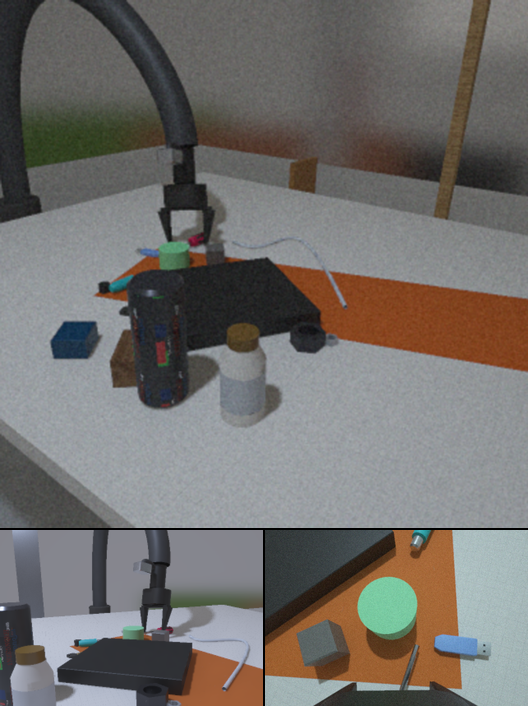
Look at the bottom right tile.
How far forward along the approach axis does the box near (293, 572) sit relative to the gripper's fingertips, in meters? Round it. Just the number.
0.02
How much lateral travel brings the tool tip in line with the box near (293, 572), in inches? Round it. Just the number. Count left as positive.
4
